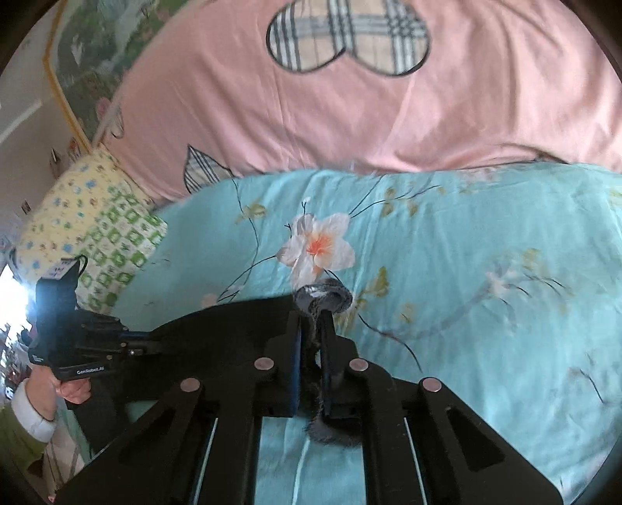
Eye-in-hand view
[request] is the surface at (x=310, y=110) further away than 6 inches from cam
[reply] Yes.
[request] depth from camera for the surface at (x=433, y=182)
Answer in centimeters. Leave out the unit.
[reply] 26.2
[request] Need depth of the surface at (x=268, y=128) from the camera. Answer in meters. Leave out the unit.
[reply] 0.320
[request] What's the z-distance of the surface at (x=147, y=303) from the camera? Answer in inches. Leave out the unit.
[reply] 15.0
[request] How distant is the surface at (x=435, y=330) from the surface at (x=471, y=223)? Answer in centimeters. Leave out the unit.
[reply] 12.3
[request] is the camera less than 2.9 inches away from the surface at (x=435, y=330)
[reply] No.
